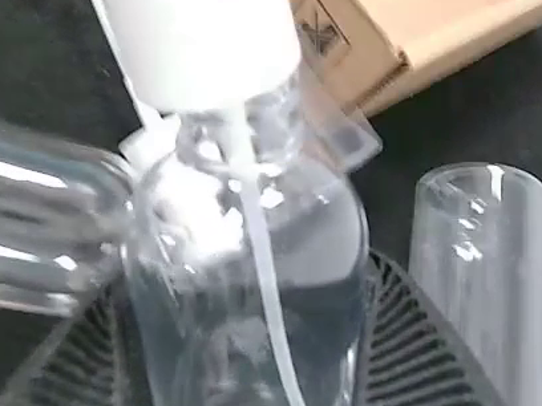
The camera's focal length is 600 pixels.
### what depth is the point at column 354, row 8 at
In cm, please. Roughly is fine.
16 cm

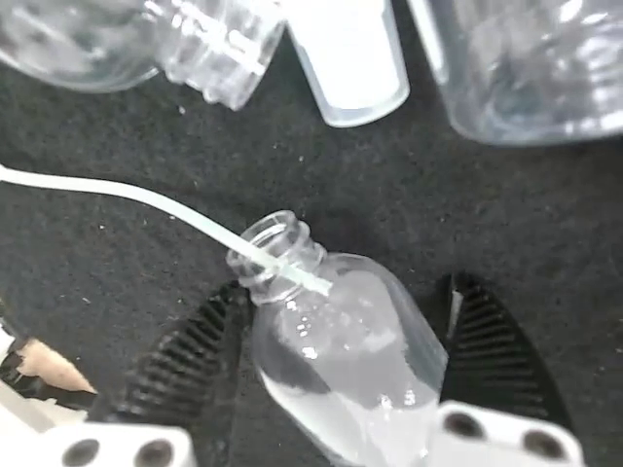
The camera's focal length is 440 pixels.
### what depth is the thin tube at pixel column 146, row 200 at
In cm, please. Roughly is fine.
12 cm

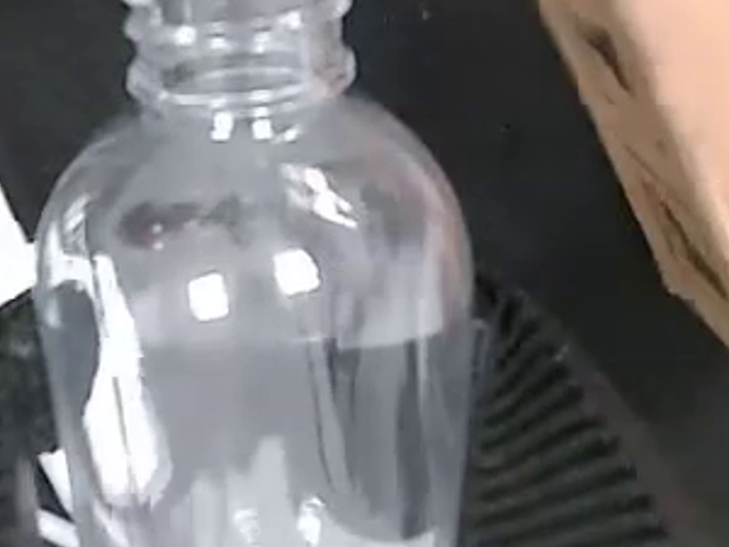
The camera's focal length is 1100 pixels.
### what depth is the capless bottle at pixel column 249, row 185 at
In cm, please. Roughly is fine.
11 cm

